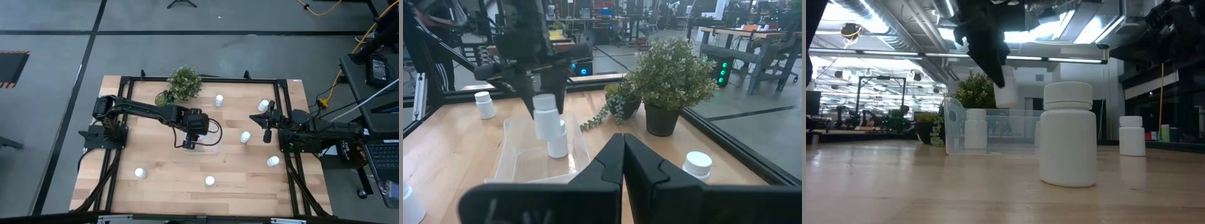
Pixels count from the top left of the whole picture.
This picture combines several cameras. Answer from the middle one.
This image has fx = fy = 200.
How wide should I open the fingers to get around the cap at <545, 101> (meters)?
0.033 m
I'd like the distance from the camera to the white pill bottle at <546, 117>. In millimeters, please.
315 mm
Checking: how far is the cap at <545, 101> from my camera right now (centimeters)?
30.9 cm
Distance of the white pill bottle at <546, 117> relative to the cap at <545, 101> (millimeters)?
25 mm
